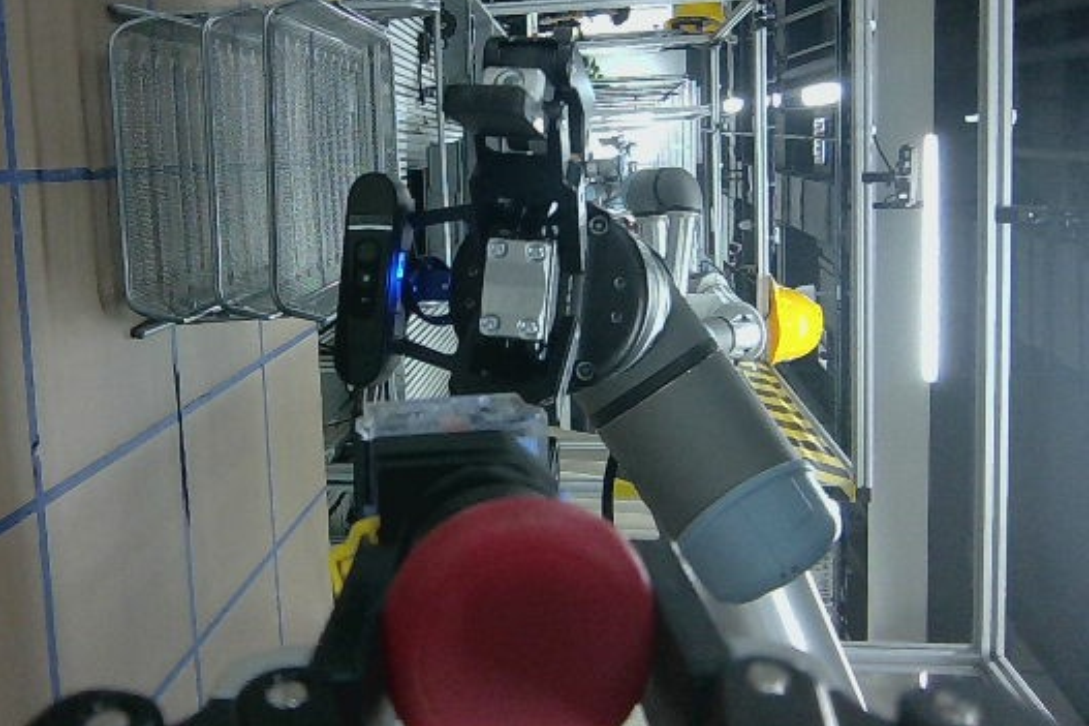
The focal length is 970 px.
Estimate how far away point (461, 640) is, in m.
0.125
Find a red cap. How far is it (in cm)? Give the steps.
Position in the image: (521, 619)
Edge pixels: (383, 620), (654, 620)
Apparent size = 654 - 383 = 271 px
Actual size ≈ 3.5 cm
Depth = focal length × actual size / apparent size = 970 × 3.5 / 271 = 12.5 cm
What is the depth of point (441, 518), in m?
0.139
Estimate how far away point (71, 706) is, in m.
0.099
